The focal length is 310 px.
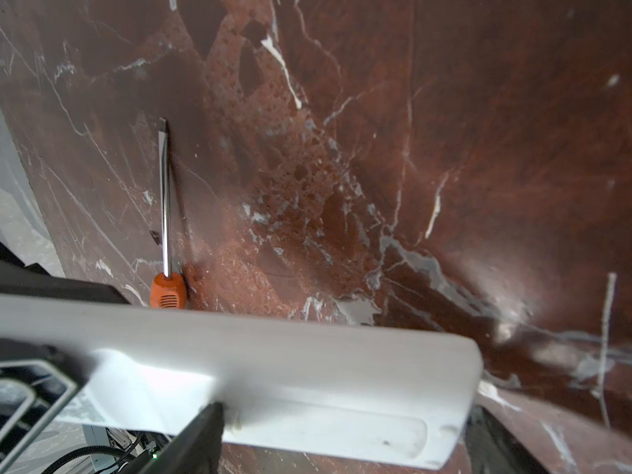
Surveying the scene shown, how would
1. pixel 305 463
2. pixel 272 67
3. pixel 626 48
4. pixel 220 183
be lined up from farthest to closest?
pixel 305 463
pixel 220 183
pixel 272 67
pixel 626 48

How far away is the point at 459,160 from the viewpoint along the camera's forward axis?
8.4 centimetres

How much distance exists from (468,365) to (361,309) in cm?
4.9

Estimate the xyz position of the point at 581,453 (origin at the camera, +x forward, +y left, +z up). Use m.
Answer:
(0.084, -0.079, -0.060)

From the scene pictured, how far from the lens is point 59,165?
1.123 ft

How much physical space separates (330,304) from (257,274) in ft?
0.16

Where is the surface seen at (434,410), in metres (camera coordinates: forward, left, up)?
(0.081, -0.033, -0.044)

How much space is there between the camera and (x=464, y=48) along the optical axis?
0.07 metres

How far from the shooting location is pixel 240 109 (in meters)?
0.14

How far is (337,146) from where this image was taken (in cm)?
10.9

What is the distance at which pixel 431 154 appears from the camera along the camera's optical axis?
88mm

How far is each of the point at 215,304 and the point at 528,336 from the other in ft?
0.59

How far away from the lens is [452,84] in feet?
0.26

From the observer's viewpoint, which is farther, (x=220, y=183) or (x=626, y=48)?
(x=220, y=183)

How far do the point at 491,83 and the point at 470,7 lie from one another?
0.02m

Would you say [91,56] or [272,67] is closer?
[272,67]

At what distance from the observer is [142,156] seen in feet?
0.69

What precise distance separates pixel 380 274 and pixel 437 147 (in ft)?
0.15

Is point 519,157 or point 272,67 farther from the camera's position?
point 272,67

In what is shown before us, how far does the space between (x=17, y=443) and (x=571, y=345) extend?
0.17 meters

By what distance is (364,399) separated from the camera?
0.08m

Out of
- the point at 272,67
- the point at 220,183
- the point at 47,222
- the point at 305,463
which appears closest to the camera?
the point at 272,67

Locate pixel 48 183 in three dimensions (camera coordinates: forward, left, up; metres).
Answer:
(0.397, 0.317, 0.060)
